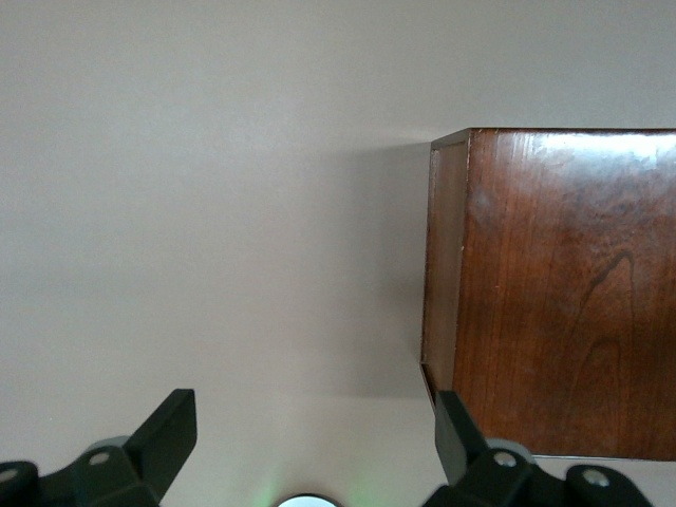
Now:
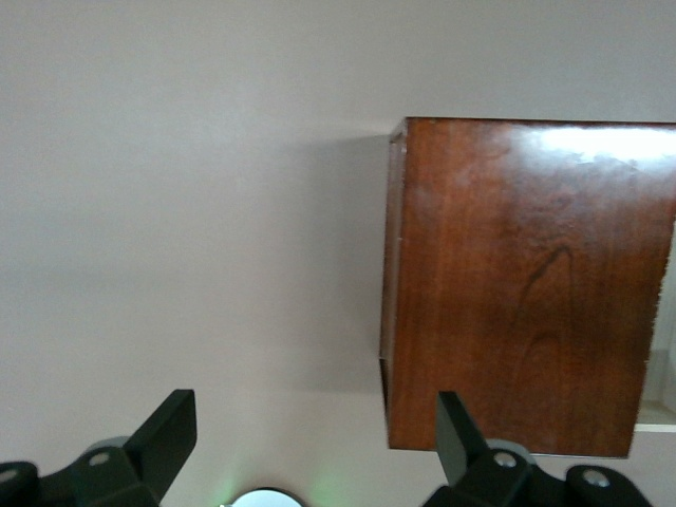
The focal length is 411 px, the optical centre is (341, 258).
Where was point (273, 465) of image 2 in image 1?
[312, 471]
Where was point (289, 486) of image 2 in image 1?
[330, 492]
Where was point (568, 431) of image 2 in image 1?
[628, 435]
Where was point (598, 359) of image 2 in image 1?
[658, 363]
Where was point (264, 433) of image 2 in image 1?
[304, 440]
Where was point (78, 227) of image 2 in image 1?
[119, 238]
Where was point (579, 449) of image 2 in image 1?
[639, 452]
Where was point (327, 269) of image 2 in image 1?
[369, 276]
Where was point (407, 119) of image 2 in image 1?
[470, 130]
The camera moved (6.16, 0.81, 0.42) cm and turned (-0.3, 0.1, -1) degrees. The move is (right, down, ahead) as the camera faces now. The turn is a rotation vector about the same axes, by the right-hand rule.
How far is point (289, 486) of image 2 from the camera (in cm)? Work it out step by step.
Match in image 1: (330, 492)
Lens distortion: small
With the camera's turn undone = (330, 492) rotated by (0.3, -0.1, 1) degrees = (325, 489)
Disparity in x = 325 - 289 = 36 px
Pixels from centre = 325 - 341 = -16 px
Depth = (focal length · move right - pixels from centre · move ahead) / disparity = (411 · 6.16 - (-16) · 0.42) / 36 = (2531.76 - (-6.72)) / 36 = 2538.48 / 36 = 70.5 cm
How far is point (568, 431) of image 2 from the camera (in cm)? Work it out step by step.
Match in image 1: (628, 435)
Lens distortion: small
With the camera's turn undone = (628, 435) rotated by (0.3, -0.1, 1) degrees = (623, 437)
Disparity in x = 623 - 568 = 55 px
Pixels from centre = 623 - 341 = 282 px
Depth = (focal length · move right - pixels from centre · move ahead) / disparity = (411 · 6.16 - 282 · 0.42) / 55 = (2531.76 - 118.44) / 55 = 2413.32 / 55 = 43.9 cm
